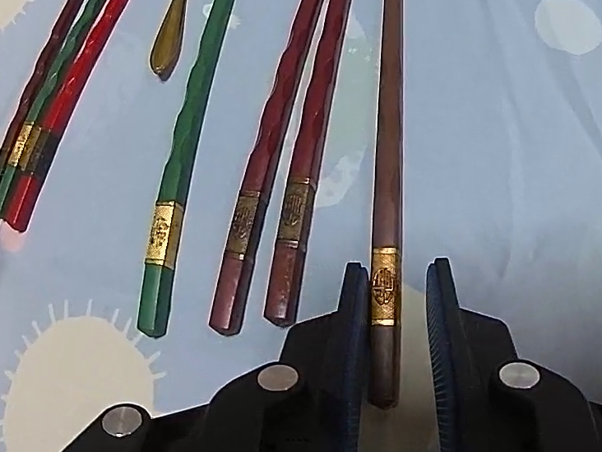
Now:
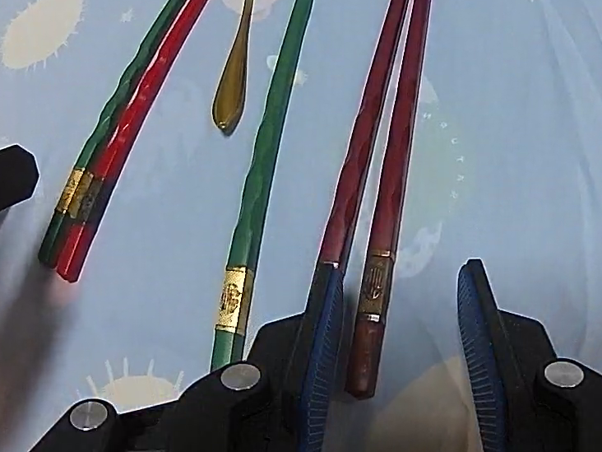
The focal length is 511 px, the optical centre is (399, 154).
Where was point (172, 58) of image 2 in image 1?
[117, 13]
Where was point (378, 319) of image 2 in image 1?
[297, 245]
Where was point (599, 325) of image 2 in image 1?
[524, 248]
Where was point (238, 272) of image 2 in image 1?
[167, 206]
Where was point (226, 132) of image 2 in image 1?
[162, 77]
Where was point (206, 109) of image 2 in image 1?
[145, 56]
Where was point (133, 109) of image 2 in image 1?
[80, 63]
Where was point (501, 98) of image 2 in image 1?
[425, 29]
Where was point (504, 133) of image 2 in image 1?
[427, 62]
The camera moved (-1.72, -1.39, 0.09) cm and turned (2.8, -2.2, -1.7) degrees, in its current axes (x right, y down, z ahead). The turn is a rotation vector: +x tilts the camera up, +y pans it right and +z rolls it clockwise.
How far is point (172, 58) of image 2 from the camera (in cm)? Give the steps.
In image 1: (117, 13)
Lens distortion: too large to triangulate
Estimated depth: about 19.5 cm
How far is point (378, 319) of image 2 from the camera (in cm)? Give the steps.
In image 1: (297, 245)
Lens distortion: too large to triangulate
Estimated depth: about 13.1 cm
